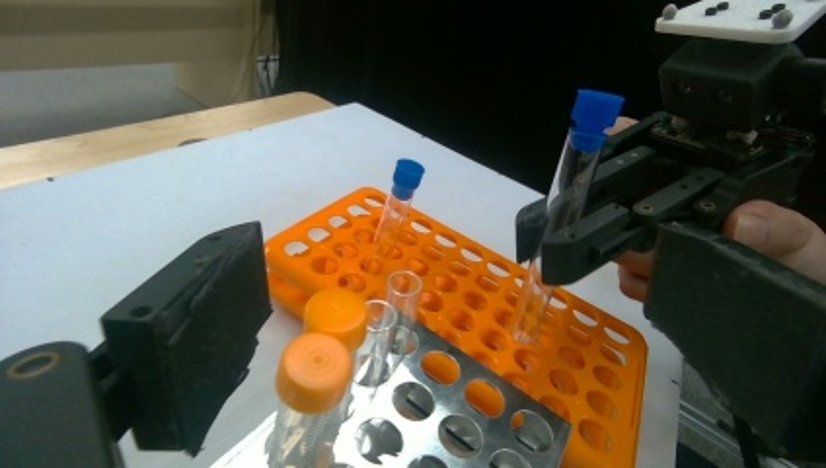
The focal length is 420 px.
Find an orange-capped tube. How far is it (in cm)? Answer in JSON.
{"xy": [334, 307], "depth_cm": 13.5}
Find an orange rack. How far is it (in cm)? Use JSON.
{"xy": [581, 369], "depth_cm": 25.0}
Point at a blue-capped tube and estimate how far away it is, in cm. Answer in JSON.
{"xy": [597, 106], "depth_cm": 14.9}
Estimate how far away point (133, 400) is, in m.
0.066
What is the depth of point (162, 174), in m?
0.389
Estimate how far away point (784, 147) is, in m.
0.179
